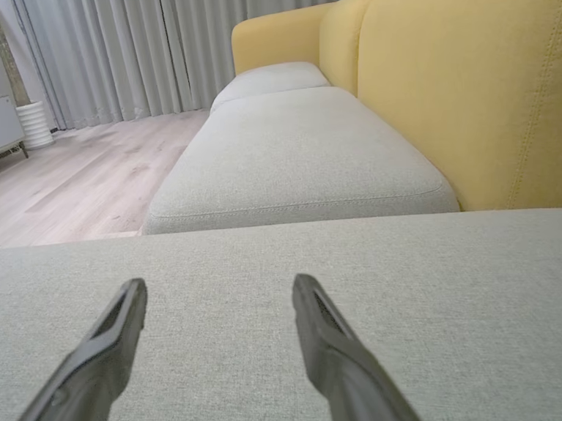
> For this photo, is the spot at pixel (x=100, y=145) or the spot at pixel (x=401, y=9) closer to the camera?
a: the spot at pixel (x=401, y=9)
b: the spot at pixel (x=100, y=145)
a
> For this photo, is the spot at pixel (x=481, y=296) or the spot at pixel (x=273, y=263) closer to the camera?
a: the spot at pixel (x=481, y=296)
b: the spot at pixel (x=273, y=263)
a
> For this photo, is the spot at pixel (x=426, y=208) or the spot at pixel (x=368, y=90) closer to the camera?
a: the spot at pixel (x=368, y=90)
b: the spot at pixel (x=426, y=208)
b
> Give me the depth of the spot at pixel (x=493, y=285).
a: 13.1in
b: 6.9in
a
